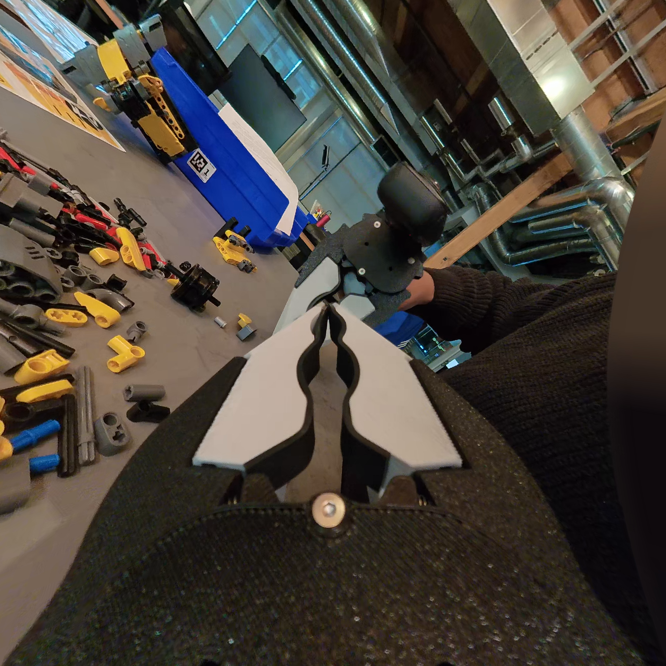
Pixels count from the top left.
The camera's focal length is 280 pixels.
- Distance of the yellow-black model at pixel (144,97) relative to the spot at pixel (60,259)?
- Approximately 271 mm.
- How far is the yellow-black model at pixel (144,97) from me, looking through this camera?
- Approximately 301 mm.
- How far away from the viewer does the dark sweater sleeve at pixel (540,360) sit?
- Approximately 245 mm.
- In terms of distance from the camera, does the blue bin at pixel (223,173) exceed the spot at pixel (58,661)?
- Yes.
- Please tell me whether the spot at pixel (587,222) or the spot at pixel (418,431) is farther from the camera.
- The spot at pixel (587,222).
